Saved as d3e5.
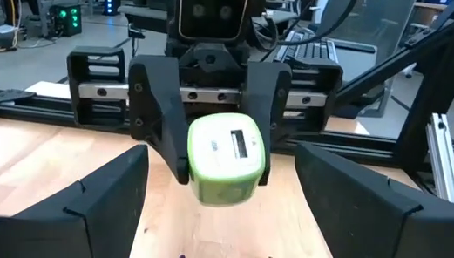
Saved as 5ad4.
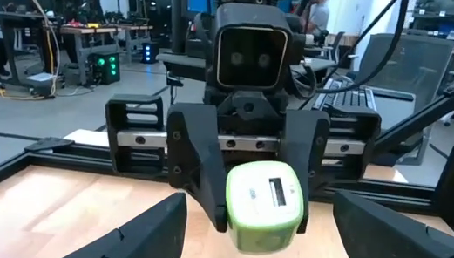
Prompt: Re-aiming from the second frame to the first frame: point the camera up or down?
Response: down

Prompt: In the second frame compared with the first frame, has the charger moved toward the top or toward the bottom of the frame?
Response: toward the bottom

